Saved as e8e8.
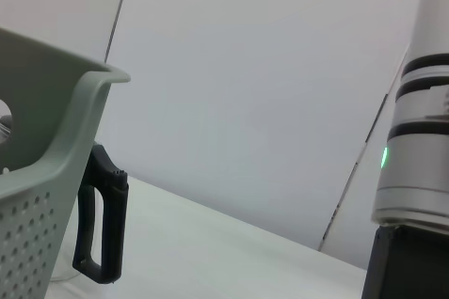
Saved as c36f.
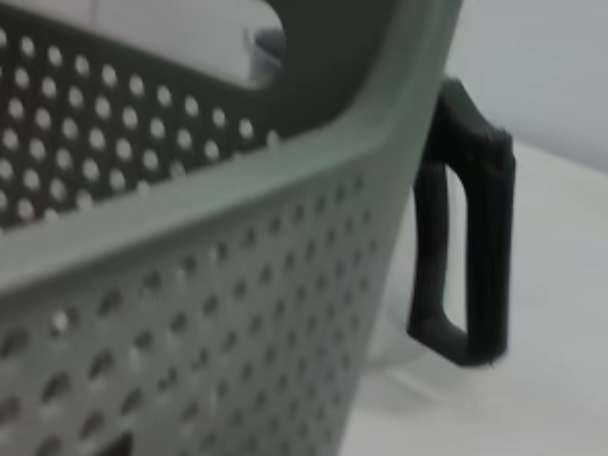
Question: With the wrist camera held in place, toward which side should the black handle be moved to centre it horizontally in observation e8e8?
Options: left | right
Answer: right

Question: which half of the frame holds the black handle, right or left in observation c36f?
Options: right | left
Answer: right

